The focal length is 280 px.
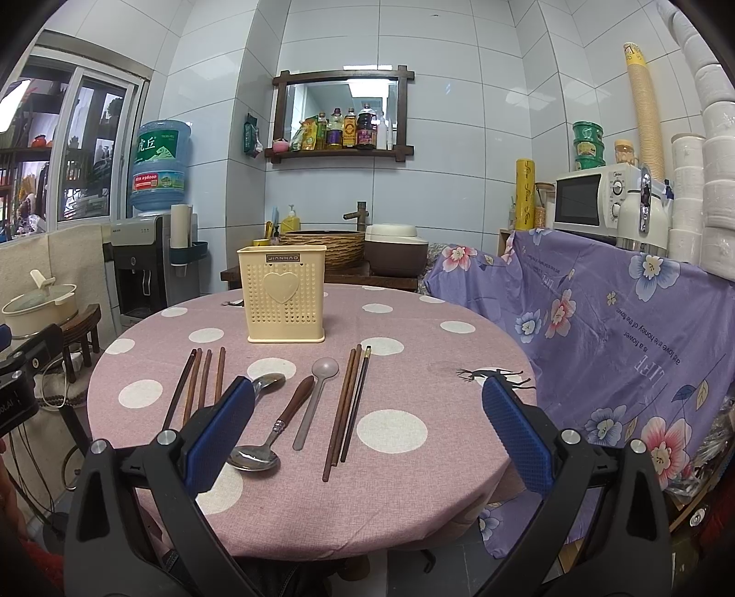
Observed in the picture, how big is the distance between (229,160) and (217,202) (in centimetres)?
19.4

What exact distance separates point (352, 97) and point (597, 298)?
1.474 metres

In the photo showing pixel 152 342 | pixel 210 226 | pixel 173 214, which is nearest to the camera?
pixel 152 342

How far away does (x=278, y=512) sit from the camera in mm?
161

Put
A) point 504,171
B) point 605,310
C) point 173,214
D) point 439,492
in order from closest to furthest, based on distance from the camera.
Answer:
point 439,492 < point 605,310 < point 173,214 < point 504,171

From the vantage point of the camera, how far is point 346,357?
424mm

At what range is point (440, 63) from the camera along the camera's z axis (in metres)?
1.160

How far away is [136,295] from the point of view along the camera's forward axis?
0.921m

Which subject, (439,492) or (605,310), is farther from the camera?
(605,310)

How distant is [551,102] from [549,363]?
4.147 ft

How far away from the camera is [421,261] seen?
1020 mm

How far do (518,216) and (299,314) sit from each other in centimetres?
119.1

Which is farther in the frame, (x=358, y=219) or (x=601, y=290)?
(x=358, y=219)

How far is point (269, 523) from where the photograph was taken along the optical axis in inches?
5.85

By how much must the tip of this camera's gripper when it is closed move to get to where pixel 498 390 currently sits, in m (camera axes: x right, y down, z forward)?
(0.048, -0.001, -0.035)

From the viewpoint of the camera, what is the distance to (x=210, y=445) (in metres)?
0.068

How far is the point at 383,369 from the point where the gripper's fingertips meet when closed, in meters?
0.273

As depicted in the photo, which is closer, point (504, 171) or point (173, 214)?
point (173, 214)

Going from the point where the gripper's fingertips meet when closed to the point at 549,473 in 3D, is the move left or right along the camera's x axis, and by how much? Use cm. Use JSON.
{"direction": "right", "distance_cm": 4.9}

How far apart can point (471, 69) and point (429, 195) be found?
34.14 inches

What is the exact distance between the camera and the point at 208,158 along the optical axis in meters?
1.002

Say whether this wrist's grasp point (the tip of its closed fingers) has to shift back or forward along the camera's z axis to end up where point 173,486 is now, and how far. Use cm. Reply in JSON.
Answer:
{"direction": "back", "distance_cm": 8.5}

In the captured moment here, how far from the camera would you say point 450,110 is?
1246mm

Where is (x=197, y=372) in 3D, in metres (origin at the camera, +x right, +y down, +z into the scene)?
(-0.244, 0.108, 0.343)

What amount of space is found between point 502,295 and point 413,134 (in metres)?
0.949

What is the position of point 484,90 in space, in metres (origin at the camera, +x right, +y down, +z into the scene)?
(0.667, -1.176, 1.186)

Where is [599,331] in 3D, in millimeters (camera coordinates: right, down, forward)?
(608, 91, 552)
